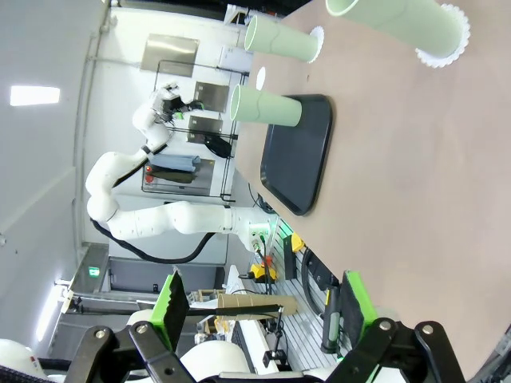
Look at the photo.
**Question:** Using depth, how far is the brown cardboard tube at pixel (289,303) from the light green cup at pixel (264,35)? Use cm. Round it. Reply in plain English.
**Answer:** The distance separating the brown cardboard tube at pixel (289,303) and the light green cup at pixel (264,35) is roughly 78 cm.

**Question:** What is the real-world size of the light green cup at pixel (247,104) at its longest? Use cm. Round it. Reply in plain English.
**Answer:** The longest side of the light green cup at pixel (247,104) is approximately 17 cm.

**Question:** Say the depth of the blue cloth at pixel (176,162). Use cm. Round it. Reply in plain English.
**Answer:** Along the camera's viewing axis, the blue cloth at pixel (176,162) is 410 cm out.

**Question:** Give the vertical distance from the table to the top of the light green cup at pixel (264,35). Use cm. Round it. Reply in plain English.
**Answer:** Measured up from the table, the highest point of the light green cup at pixel (264,35) is at 16 cm.

